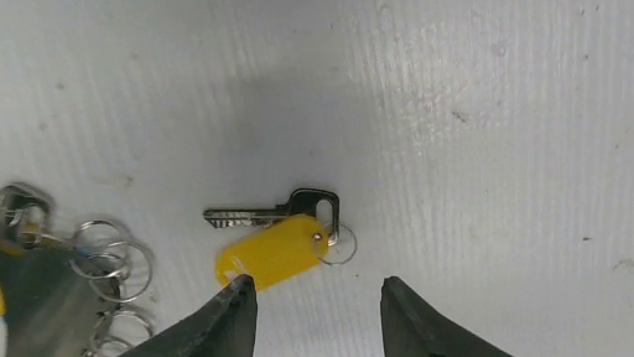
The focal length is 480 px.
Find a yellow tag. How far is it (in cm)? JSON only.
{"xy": [281, 251], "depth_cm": 19.1}
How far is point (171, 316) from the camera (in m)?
0.202
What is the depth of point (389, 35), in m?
0.166
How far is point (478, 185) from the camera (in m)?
0.185
